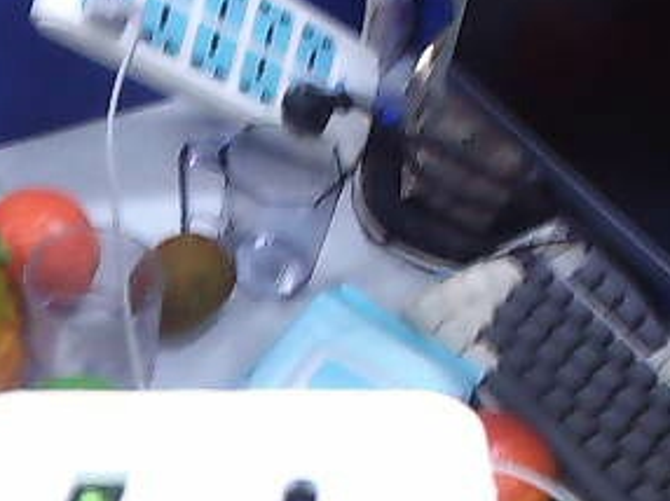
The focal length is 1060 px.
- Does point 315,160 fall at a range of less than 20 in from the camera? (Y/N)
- N
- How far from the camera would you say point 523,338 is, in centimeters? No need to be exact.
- Close to 69 cm.
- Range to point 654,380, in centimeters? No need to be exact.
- 68 cm.
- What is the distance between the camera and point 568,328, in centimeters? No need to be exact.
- It's 70 cm away.
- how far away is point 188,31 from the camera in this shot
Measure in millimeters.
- About 710 mm.
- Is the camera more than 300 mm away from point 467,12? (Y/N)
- Y
